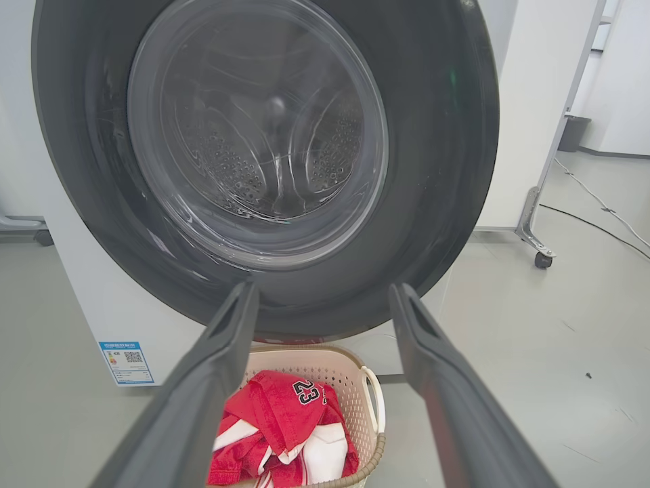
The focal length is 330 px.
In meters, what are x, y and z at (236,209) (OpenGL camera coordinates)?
(-0.131, 0.050, -0.503)

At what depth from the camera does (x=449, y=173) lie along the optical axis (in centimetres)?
31.3

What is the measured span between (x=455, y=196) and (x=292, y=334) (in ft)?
0.840

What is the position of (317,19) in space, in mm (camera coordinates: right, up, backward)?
(-8, 234, -353)

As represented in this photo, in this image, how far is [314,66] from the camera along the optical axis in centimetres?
39.8

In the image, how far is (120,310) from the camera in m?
0.535

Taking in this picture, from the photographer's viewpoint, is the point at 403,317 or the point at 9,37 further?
the point at 9,37

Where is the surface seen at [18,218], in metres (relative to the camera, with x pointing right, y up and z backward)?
(-1.026, 0.086, -1.102)

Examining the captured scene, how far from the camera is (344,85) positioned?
0.401 m

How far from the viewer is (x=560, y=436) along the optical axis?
1.877ft

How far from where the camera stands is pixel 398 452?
54.5 centimetres

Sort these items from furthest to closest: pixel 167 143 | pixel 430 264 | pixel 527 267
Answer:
pixel 527 267
pixel 167 143
pixel 430 264

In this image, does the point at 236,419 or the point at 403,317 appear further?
the point at 236,419

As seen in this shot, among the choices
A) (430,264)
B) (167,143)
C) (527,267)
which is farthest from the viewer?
(527,267)

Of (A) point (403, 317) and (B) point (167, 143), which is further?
(B) point (167, 143)

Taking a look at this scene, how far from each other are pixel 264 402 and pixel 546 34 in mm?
1159

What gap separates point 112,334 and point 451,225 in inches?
22.32

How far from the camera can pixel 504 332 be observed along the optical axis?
827 millimetres

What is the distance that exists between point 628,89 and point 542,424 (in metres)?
3.260

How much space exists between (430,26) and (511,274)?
102.5 centimetres

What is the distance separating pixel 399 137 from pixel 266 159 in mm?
218

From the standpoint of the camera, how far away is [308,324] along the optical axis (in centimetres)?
41.8

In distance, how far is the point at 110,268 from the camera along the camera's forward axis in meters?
0.499
